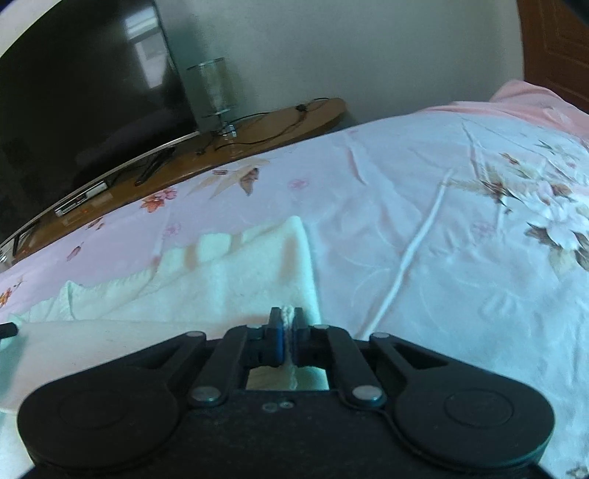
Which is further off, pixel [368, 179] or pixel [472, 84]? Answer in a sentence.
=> Depth comparison of pixel [368, 179] and pixel [472, 84]: the farther is pixel [472, 84].
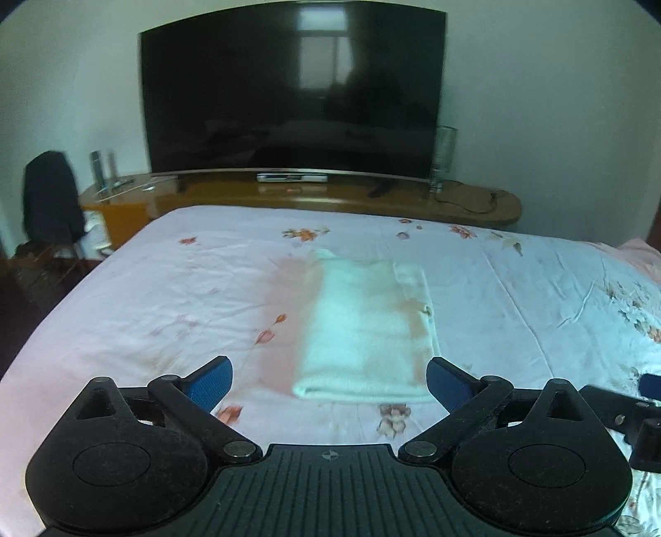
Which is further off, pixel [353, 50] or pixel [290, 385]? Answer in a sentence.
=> Depth comparison of pixel [353, 50] and pixel [290, 385]: the farther is pixel [353, 50].
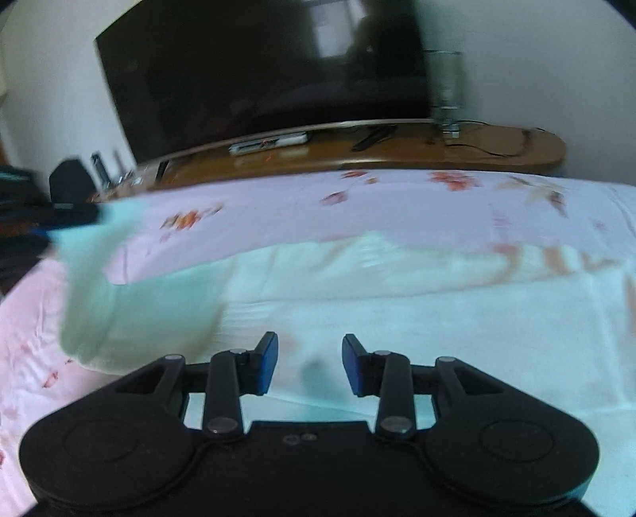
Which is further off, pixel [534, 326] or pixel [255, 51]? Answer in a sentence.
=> Depth comparison of pixel [534, 326] and pixel [255, 51]: the farther is pixel [255, 51].
